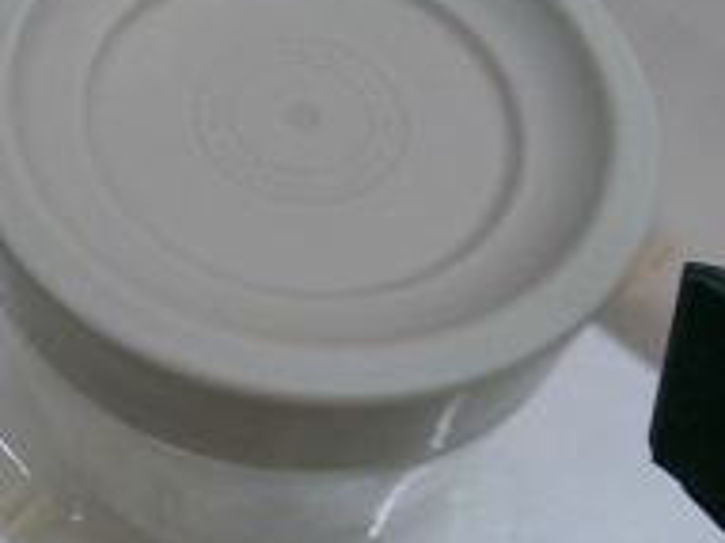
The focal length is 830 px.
Input: I'm checking: the surface at (540,442) further than 71 millimeters from the camera? (Y/N)
Output: Y
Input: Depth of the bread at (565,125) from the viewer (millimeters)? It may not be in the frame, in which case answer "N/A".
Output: N/A
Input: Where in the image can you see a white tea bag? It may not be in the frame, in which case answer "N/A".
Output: N/A
Input: Compute the depth of the lidded jar at (305,172) in camera coordinates. I need it in millimeters. It may not be in the frame, in which case answer "N/A".
Output: roughly 94 millimeters
Input: I'd like the distance from the camera to the surface at (404,525). I need it in millimeters.
Output: roughly 162 millimeters
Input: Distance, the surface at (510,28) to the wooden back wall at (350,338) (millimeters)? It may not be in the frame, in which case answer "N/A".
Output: N/A
